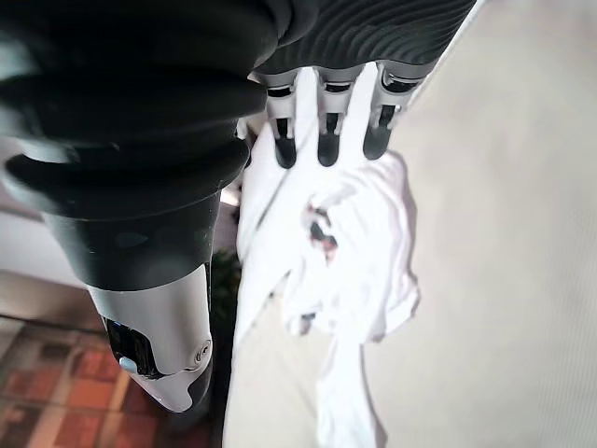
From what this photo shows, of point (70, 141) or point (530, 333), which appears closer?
point (70, 141)

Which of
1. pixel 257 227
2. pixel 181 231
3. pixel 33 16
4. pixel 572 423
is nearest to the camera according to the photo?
pixel 33 16

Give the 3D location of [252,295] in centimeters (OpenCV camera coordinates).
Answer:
(-10.6, 18.7, 94.8)

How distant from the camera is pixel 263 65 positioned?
0.097 m

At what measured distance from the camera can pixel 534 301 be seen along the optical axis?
0.259m

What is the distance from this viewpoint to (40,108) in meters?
0.040

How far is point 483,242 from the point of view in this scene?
0.999 ft

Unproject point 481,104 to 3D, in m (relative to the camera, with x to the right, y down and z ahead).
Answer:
(0.234, -0.159, 0.350)

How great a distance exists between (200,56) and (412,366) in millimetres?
390

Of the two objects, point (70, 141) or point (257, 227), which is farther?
point (257, 227)

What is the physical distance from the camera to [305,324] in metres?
0.569

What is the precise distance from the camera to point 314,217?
535mm

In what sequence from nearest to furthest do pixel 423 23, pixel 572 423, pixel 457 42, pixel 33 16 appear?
pixel 33 16 → pixel 423 23 → pixel 572 423 → pixel 457 42

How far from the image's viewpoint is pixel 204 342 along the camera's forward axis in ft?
0.258

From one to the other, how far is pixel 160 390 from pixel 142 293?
0.036m

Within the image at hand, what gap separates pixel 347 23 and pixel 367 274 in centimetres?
37.6

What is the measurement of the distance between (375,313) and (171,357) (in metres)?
0.365

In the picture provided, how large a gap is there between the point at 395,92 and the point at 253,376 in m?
0.775

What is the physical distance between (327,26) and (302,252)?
0.563 m

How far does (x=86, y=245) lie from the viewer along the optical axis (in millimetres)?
53

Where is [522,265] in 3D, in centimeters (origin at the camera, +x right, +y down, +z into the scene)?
(21.9, 2.6, 27.0)

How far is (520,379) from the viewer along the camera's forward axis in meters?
0.265

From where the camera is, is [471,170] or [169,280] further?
[471,170]
